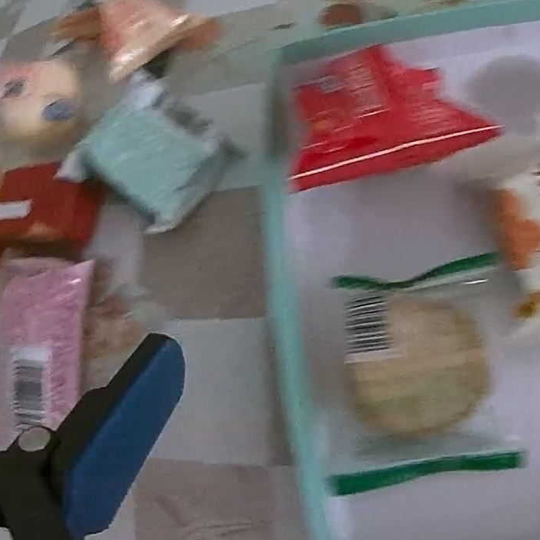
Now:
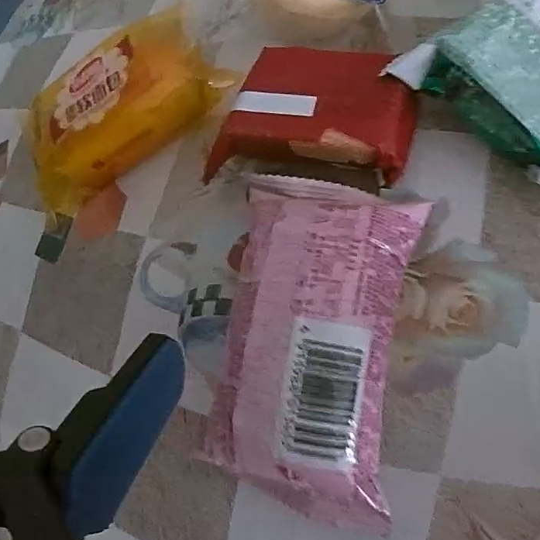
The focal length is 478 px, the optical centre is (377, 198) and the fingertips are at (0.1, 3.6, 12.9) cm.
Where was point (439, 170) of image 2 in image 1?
[114, 232]
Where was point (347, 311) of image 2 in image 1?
[33, 340]
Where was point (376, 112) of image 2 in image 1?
[59, 204]
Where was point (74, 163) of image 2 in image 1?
out of view
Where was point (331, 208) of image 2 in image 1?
[30, 275]
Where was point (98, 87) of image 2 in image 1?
out of view
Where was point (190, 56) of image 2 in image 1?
out of view
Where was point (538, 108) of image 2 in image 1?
[140, 179]
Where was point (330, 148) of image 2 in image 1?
[37, 235]
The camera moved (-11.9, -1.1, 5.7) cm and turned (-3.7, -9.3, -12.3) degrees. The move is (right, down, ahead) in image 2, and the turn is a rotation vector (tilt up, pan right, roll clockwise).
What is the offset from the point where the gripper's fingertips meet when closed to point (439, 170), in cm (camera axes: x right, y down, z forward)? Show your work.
In image 1: (114, 232)
Lens distortion: too large to triangulate
Depth ≈ 17.5 cm
Right of the camera = (x - centre x) × depth / focal length = (439 - 377) × 17.5 / 478 = 2.3 cm
Down from the camera = (y - centre y) × depth / focal length = (170 - 198) × 17.5 / 478 = -1.0 cm
From the fingertips = (right, down, depth) - fingertips = (2.3, -1.0, 17.5) - (0.1, 3.6, 12.9) = (2.2, -4.6, 4.6) cm
Between the fingers? no
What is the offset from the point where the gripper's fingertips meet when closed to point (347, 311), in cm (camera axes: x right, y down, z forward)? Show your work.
In image 1: (33, 340)
Lens distortion: too large to triangulate
Depth ≈ 12.5 cm
Right of the camera = (x - centre x) × depth / focal length = (347 - 377) × 12.5 / 478 = -0.8 cm
Down from the camera = (y - centre y) × depth / focal length = (311 - 198) × 12.5 / 478 = 3.0 cm
From the fingertips = (right, down, depth) - fingertips = (-0.8, 3.0, 12.5) - (0.1, 3.6, 12.9) = (-0.9, -0.6, -0.4) cm
Between the fingers? yes
